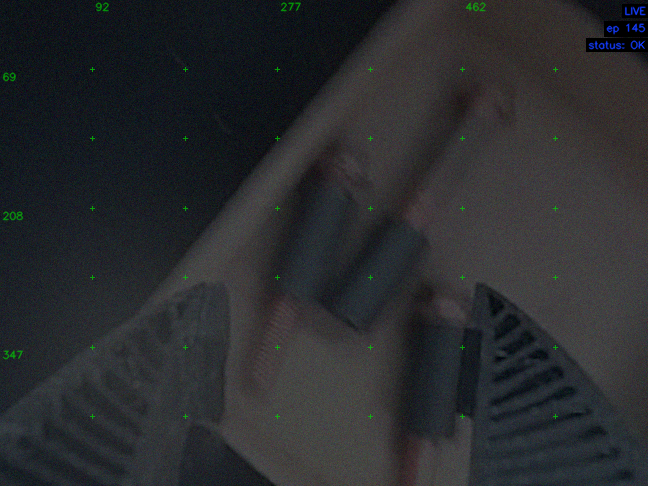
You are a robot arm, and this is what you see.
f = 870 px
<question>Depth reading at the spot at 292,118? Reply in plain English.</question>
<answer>29.9 cm from the camera.</answer>
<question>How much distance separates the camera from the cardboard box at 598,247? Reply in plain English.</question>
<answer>Close to 30.7 cm.</answer>
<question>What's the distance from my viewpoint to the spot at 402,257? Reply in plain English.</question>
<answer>Close to 27.3 cm.</answer>
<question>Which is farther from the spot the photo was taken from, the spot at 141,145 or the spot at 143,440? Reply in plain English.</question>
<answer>I'd go with the spot at 141,145.</answer>
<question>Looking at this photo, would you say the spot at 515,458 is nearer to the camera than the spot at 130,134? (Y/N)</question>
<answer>Y</answer>
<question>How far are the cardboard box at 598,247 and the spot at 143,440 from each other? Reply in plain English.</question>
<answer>23.6 cm or so.</answer>
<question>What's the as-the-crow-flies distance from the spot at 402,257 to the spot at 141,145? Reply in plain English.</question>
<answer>My estimate is 9.3 cm.</answer>
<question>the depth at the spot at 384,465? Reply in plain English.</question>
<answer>It's 28.0 cm away.</answer>
